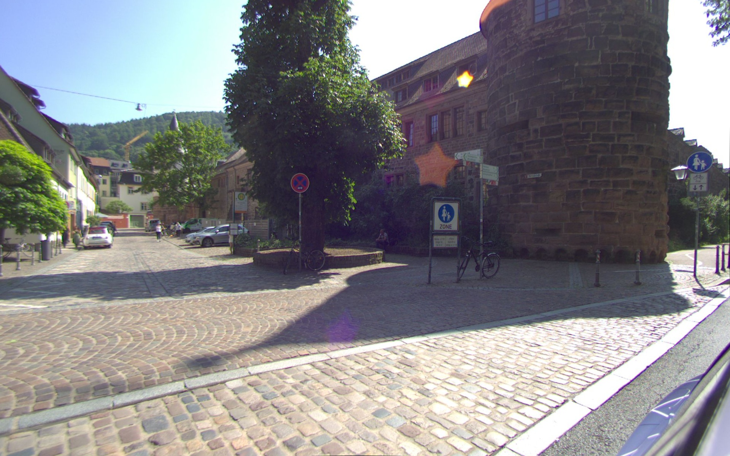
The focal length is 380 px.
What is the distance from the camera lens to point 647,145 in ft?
48.0

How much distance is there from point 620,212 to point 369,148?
33.4 feet

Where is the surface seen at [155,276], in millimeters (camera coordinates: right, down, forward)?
(-6085, 1509, 11234)

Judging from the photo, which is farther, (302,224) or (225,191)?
(225,191)

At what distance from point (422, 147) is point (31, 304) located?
21.8 meters

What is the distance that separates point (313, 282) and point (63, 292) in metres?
5.29

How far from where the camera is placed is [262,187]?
14.4 meters

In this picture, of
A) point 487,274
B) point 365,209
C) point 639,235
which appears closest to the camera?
point 487,274

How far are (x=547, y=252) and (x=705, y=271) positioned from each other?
498cm

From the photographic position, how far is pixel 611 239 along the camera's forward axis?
1453 cm

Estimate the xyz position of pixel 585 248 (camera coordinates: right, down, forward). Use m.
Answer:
(8.91, 0.95, 14.94)

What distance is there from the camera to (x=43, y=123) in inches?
1324

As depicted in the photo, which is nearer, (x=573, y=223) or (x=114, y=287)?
(x=114, y=287)

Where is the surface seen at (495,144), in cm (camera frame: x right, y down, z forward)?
(643, -361, 1794)

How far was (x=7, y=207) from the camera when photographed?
16617 millimetres

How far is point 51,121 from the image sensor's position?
35.1 meters

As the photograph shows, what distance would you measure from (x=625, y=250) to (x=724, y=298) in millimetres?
6935

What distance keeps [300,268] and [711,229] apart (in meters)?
39.0

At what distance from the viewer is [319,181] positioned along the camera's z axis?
44.5 feet

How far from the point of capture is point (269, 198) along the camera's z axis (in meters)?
14.7

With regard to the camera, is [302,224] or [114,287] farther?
[302,224]

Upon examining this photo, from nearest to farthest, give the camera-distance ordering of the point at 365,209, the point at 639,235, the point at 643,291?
the point at 643,291
the point at 639,235
the point at 365,209

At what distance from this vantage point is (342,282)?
961 centimetres
